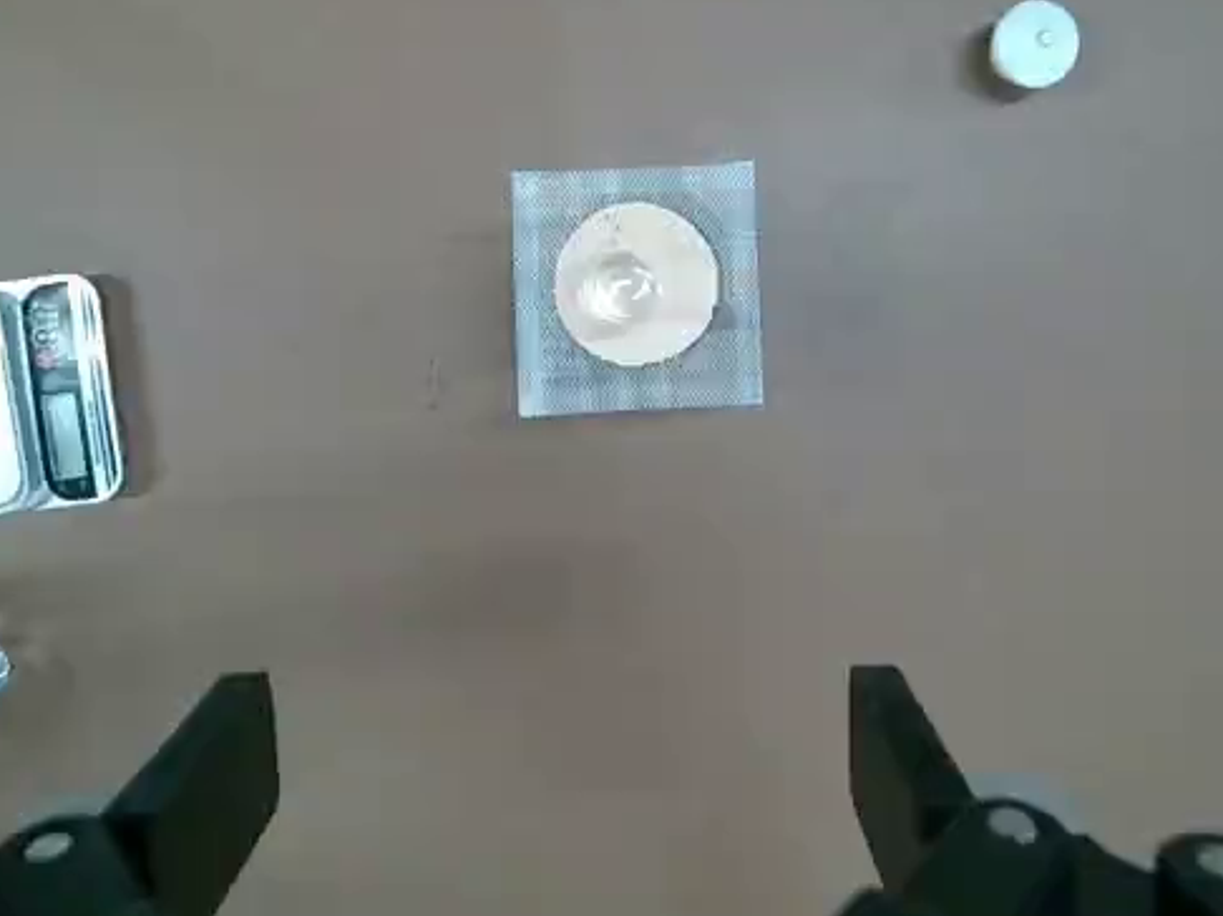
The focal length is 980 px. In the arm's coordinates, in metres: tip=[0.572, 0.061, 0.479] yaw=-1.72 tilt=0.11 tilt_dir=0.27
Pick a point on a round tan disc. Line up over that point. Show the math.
Round tan disc: pixel (635, 273)
Where the gripper would land: (648, 407)
Error right in the picture ≈ -0.002 m
Error up in the picture ≈ 0.081 m
Picture right, in the arm's axes = (cos(yaw), sin(yaw)) = (cos(-1.72), sin(-1.72)) = (-0.149, -0.989)
Picture up, in the arm's axes = (-sin(yaw), cos(yaw)) = (0.989, -0.149)
Move = error right × picture right + error up × picture up = -0.002 × (-0.149, -0.989) + 0.081 × (0.989, -0.149) = (0.080, -0.010) m
New position = tip + move = (0.572, 0.061) + (0.080, -0.010) = (0.652, 0.051) m
Length of the move = √(0.080² + (-0.010)²) = 0.081 m
Already lined up (within 0.02 m)? 0.081 ≥ 0.02, so no
